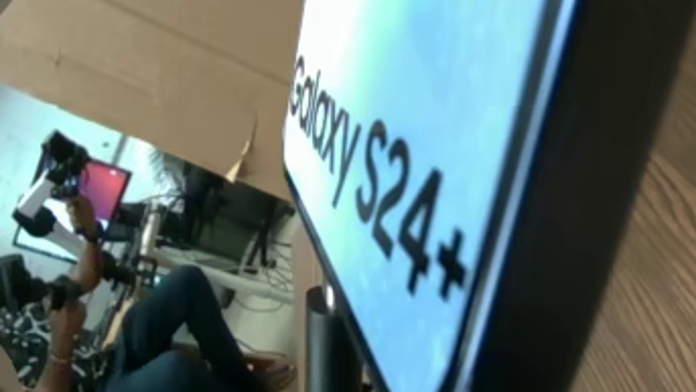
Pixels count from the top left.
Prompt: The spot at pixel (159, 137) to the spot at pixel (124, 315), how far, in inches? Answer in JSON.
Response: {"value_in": 60.7}

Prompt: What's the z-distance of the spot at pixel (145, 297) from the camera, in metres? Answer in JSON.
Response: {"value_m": 2.170}

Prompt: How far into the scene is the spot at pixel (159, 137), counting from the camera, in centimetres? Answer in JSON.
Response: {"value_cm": 79.4}

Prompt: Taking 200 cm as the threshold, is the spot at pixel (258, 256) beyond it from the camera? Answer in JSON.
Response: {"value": true}

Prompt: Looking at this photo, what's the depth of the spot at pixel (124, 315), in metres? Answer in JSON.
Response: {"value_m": 2.171}

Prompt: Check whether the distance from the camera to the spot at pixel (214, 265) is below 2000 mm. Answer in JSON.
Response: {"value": false}

